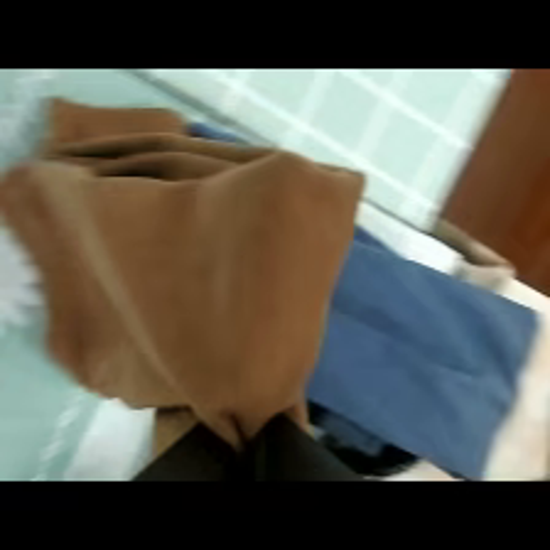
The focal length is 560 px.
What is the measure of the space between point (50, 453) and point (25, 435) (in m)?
0.025

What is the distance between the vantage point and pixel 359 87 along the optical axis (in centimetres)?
43.6

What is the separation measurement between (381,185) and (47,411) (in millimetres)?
329

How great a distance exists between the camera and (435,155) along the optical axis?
0.456m

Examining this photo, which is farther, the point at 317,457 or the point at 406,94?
the point at 406,94

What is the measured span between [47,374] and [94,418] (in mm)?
54

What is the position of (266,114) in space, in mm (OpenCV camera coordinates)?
(21, -147, 430)

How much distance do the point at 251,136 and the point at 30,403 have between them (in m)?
0.279

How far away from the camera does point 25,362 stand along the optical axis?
0.452m

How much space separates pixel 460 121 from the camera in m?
0.452

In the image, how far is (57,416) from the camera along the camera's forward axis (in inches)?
18.40

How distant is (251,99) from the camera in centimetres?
42.7

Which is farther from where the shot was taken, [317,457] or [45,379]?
[45,379]

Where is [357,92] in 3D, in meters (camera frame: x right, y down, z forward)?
(0.092, -0.166, 0.436)

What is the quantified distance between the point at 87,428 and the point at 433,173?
14.00 inches

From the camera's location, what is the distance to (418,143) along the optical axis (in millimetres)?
451

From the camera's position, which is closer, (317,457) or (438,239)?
(317,457)

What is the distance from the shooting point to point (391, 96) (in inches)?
17.32

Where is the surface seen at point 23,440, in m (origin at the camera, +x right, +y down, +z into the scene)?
(-0.179, 0.112, 0.468)

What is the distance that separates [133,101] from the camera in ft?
1.339

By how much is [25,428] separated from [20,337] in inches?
3.13
